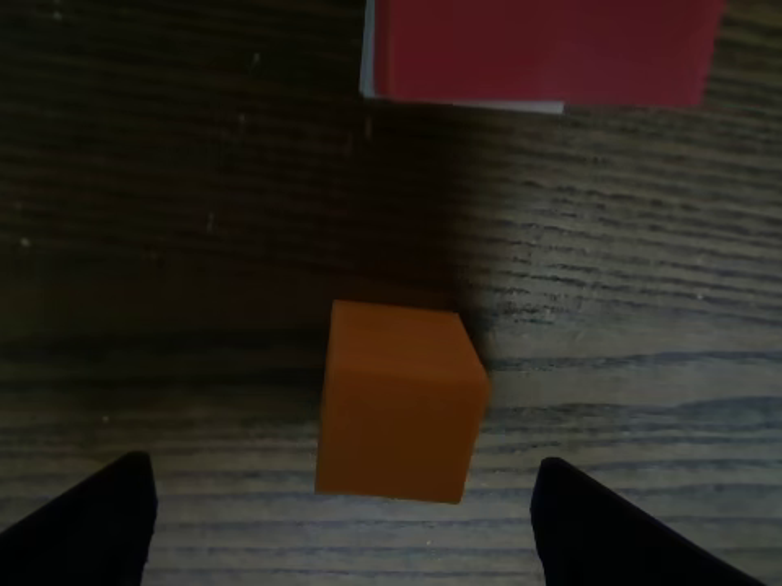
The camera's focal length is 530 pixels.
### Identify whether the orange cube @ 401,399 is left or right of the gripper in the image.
Right.

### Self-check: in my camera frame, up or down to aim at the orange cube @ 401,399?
Up.

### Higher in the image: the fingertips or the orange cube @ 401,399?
The orange cube @ 401,399.

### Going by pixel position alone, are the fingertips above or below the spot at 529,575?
Above.

